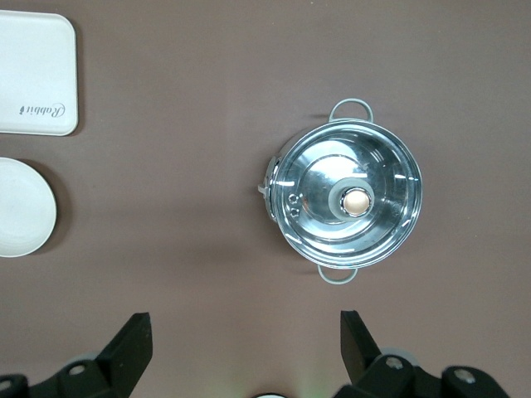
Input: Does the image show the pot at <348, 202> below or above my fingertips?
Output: above
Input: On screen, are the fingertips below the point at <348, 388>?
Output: no
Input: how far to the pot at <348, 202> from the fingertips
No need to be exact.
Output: 33cm
